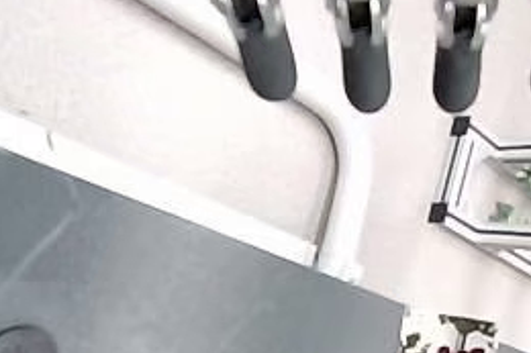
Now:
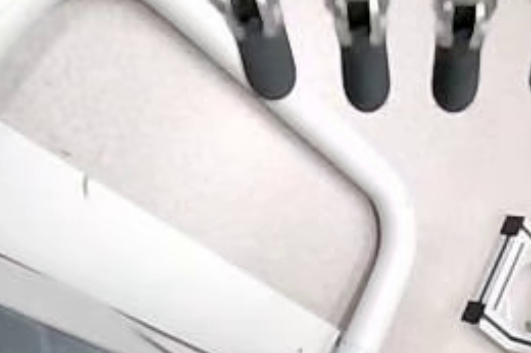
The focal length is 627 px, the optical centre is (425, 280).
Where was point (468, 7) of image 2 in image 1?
on the gripper
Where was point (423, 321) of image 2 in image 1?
[392, 227]
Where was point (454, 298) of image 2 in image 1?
[418, 203]
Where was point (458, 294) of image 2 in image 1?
[421, 199]
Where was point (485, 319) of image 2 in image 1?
[449, 217]
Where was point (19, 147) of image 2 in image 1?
out of view
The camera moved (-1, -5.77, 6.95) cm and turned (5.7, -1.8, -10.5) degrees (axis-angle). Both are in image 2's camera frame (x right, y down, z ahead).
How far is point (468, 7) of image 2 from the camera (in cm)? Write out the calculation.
Same point in image 1: it moves with the camera, so can't triangulate
Estimated depth ≈ 18.2 cm
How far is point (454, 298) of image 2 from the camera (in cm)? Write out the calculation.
Same point in image 1: (418, 203)
Lens distortion: small
Corrected for the turn = (418, 203) rotated by (-5.7, 1.8, 10.5) degrees = (446, 267)
Shift in y = 267 - 298 = -31 px
Pixels from centre = 267 - 280 = -13 px
Depth = (focal length × move down - pixels from centre × move ahead) / shift = (627 × (-5.77) - (-13) × 6.95) / (-31) = (-3617.79 - (-90.35)) / (-31) = -3527.44 / (-31) = 113.8 cm
